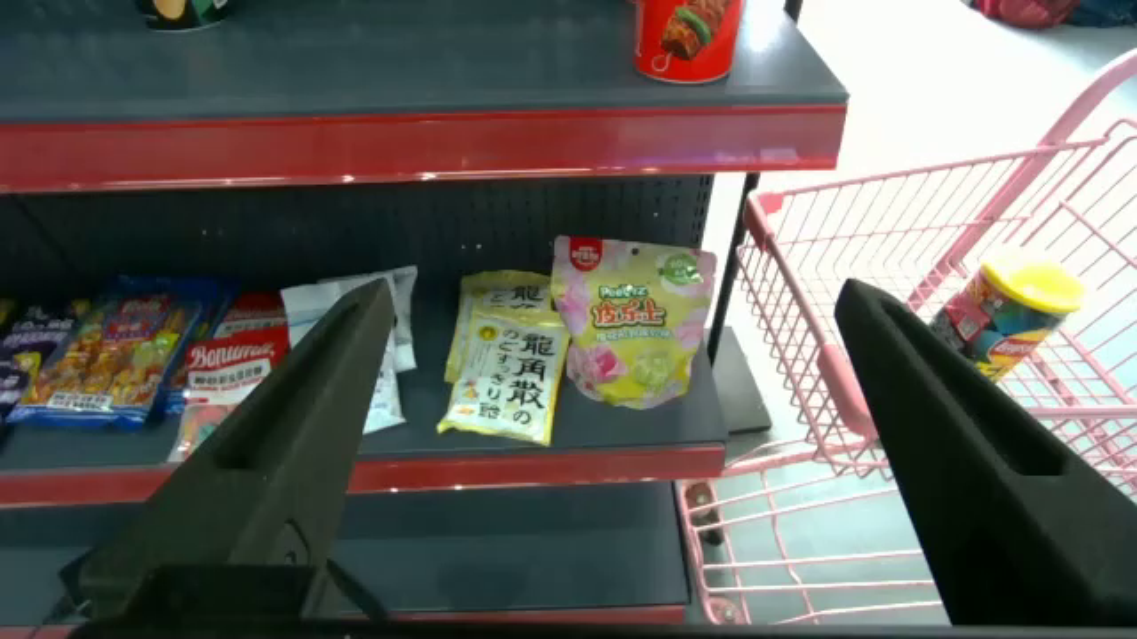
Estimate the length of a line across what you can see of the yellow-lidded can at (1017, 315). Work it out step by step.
Actual size ~ 6.6 cm
Opposite edges: (974, 277), (1044, 339)
Size in the image = sqrt((1044 - 974)**2 + (339 - 277)**2) = 94 px
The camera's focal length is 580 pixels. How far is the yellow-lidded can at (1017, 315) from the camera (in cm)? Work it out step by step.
Distance from the camera = focal length * actual size / size in the image = 580 * 6.6 / 94 = 40.7 cm
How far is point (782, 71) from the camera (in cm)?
38.3
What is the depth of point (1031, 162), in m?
0.690
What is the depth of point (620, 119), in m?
0.359
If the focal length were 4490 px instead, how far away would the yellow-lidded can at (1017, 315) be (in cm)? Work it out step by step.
Distance from the camera = focal length * actual size / size in the image = 4490 * 6.6 / 94 = 315.3 cm
